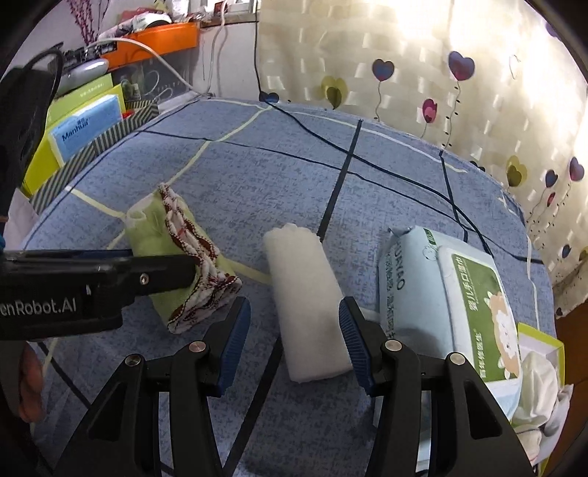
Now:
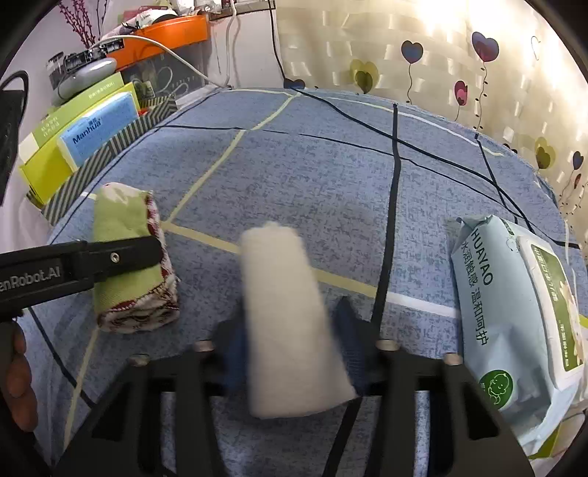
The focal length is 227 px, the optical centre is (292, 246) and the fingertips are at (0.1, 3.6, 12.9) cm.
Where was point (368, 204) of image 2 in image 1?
[303, 213]
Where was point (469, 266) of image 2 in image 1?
[389, 272]
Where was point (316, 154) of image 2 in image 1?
[266, 167]
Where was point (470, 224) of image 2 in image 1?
[397, 234]
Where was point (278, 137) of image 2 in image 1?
[237, 149]
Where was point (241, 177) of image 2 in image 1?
[198, 185]
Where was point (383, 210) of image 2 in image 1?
[317, 219]
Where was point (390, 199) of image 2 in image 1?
[326, 210]
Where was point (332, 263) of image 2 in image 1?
[259, 263]
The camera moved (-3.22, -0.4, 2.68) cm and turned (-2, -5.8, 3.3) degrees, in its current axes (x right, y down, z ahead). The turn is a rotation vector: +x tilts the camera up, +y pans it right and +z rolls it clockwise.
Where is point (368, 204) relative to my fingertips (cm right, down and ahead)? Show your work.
In image 1: (303, 213)
Lens distortion: too large to triangulate
Depth ≈ 17.1 cm
Right of the camera ≈ 6.1 cm
Down from the camera ≈ -3.3 cm
Offset = (right, down, depth) - fingertips = (6.1, -3.3, 17.1) - (0.1, 3.6, 12.9) = (6.0, -6.9, 4.2) cm
Between the fingers? no
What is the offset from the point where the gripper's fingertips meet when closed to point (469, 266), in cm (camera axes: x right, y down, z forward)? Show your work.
In image 1: (389, 272)
Lens distortion: too large to triangulate
Depth ≈ 11.3 cm
Right of the camera ≈ 11.5 cm
Down from the camera ≈ 1.3 cm
Offset = (right, down, depth) - fingertips = (11.5, 1.3, 11.3) - (0.1, 3.6, 12.9) = (11.4, -2.3, -1.6) cm
Between the fingers? no
